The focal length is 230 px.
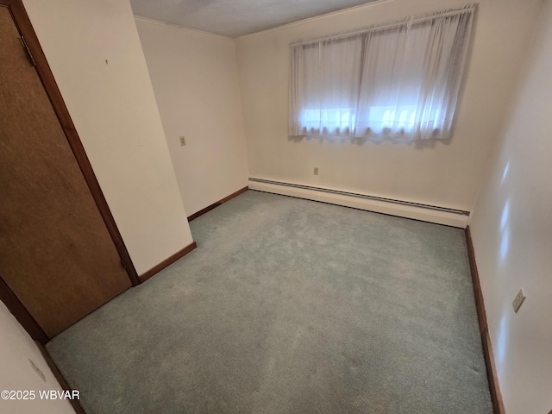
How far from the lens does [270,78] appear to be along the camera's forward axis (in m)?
3.12

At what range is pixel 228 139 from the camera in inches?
134

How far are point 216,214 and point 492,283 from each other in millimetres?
2846

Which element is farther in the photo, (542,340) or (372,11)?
(372,11)

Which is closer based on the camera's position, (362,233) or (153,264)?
(153,264)

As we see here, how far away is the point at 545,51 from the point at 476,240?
55.9 inches

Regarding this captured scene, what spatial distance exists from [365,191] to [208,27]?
9.04ft

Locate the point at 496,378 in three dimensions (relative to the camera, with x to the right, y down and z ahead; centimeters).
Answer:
(110, 86, 113)

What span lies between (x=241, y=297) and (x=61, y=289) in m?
1.21

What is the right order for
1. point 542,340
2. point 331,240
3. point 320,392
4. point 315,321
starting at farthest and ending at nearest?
point 331,240 > point 315,321 > point 320,392 > point 542,340

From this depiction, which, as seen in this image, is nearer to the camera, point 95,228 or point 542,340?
point 542,340

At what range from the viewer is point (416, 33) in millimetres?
2117

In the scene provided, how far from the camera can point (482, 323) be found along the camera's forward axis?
1.43 m

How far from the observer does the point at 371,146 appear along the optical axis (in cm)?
276

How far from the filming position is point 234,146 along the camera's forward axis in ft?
11.6

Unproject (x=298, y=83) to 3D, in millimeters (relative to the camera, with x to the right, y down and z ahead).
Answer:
(291, -1575, 2867)

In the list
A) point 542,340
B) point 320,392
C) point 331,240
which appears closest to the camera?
point 542,340

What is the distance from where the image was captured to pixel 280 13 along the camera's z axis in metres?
2.36

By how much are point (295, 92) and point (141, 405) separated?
322cm

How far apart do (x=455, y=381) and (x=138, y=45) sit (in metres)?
2.87

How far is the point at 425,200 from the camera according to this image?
2650mm

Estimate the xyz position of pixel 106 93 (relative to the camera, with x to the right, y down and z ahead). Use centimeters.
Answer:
(-114, -76, 152)

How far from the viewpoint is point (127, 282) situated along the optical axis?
1889mm
